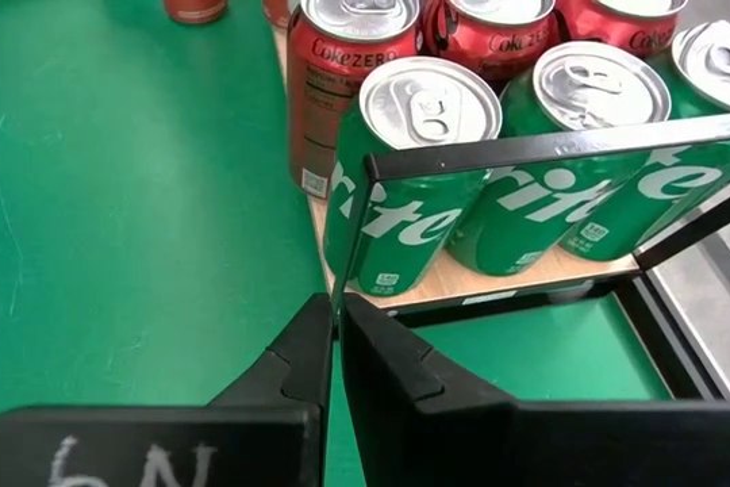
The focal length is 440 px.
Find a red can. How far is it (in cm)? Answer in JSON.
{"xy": [485, 34], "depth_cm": 19.7}
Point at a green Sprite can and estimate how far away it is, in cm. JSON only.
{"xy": [426, 106], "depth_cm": 16.6}
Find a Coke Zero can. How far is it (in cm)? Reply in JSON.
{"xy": [633, 26], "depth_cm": 20.2}
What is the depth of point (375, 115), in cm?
16.3
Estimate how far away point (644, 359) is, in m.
0.290
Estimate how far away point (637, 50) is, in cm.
20.7
